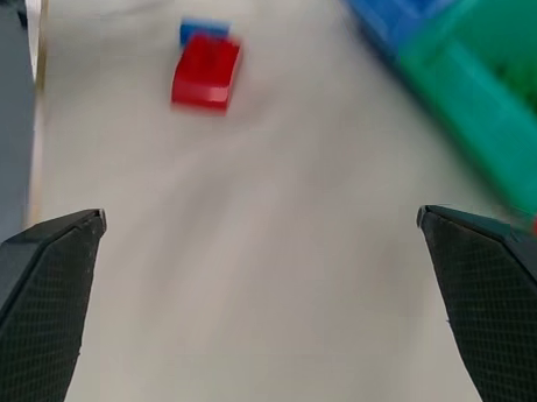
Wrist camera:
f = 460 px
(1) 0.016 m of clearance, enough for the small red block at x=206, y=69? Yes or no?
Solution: No
